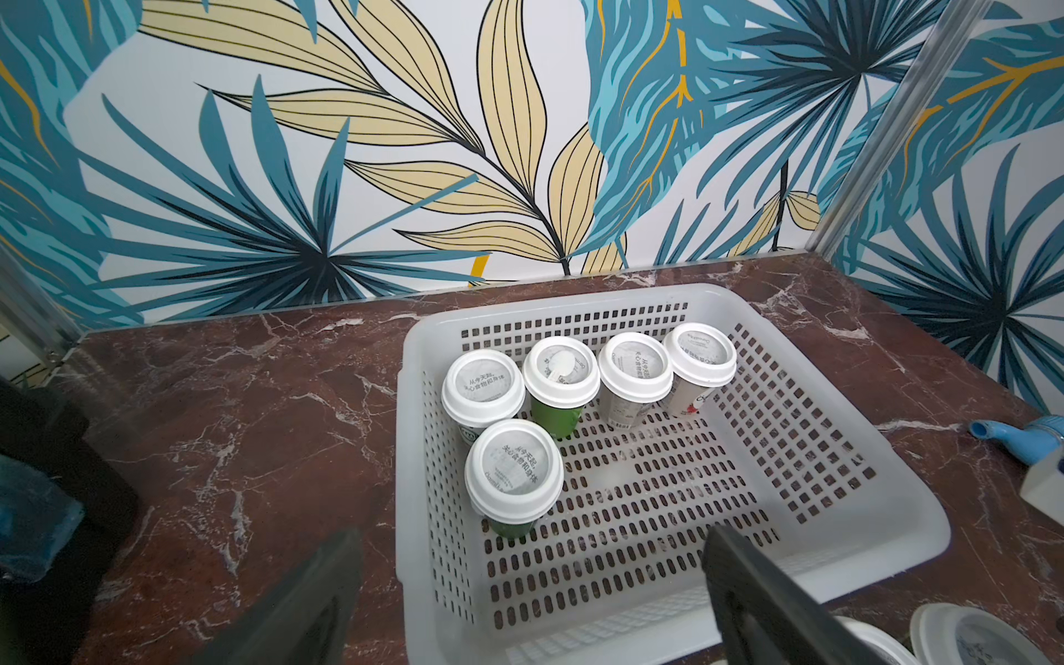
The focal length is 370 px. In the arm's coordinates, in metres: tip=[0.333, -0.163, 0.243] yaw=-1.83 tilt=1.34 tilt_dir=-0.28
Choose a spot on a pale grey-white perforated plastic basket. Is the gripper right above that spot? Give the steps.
Pale grey-white perforated plastic basket: at (777, 465)
Where the gripper would land: below the image
Gap right in the image ≈ 0.251 m
Gap up in the image ≈ 0.149 m
Image right, in the arm's axes = (cos(yaw), sin(yaw)) = (cos(-1.83), sin(-1.83)) = (-0.256, -0.967)
Image up, in the arm's axes = (-sin(yaw), cos(yaw)) = (0.967, -0.256)
Move = gap right × image right + gap up × image up = 0.251 × (-0.256, -0.967) + 0.149 × (0.967, -0.256) = (0.080, -0.281) m
New position = tip + move = (0.333, -0.163) + (0.080, -0.281) = (0.413, -0.444) m
Distance to move = √(0.080² + (-0.281)²) = 0.292 m
Lined up (within 0.02 m)? 0.292 ≥ 0.02, so no
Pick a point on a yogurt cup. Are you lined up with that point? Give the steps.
Yogurt cup: at (633, 358)
Where the gripper would land: below the image
Gap right in the image ≈ 0.116 m
Gap up in the image ≈ 0.222 m
Image right, in the arm's axes = (cos(yaw), sin(yaw)) = (cos(-1.83), sin(-1.83)) = (-0.256, -0.967)
Image up, in the arm's axes = (-sin(yaw), cos(yaw)) = (0.967, -0.256)
Move = gap right × image right + gap up × image up = 0.116 × (-0.256, -0.967) + 0.222 × (0.967, -0.256) = (0.185, -0.169) m
New position = tip + move = (0.333, -0.163) + (0.185, -0.169) = (0.518, -0.332) m
Distance to move = √(0.185² + (-0.169)²) = 0.251 m
Lined up (within 0.02 m)? 0.251 ≥ 0.02, so no
